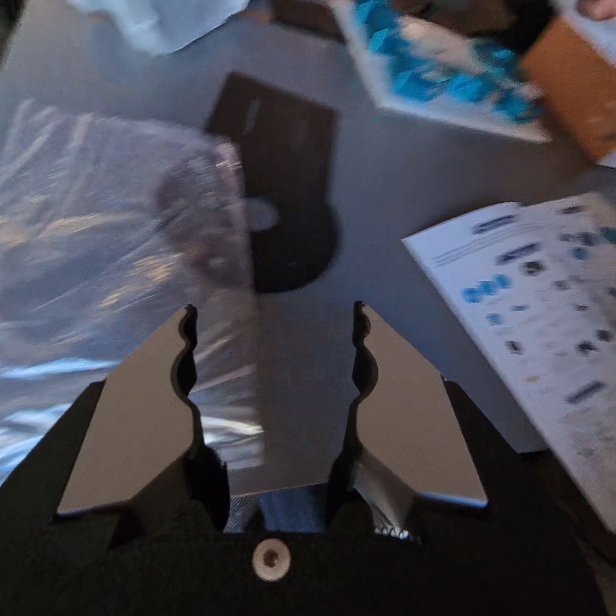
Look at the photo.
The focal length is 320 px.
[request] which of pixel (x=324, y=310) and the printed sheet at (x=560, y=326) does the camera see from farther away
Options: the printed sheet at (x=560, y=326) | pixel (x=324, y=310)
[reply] the printed sheet at (x=560, y=326)
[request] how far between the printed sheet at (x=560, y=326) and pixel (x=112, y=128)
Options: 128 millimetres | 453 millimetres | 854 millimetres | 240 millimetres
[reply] 453 millimetres
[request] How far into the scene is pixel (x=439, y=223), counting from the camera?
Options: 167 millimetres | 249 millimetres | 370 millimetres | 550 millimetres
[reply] 370 millimetres
